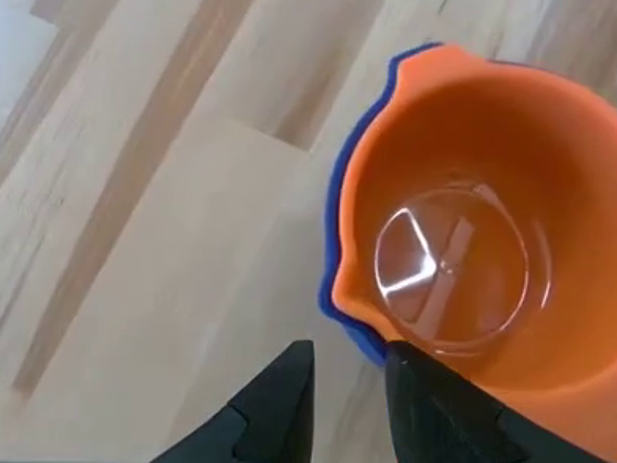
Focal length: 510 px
Input: does the tool need to go right to center on the orange cup @ x=507, y=227
Output: yes
Input: From the tips of the fingers, how far forward along the approach axis is the orange cup @ x=507, y=227, in m? Leave out the unit.
Output: 0.055
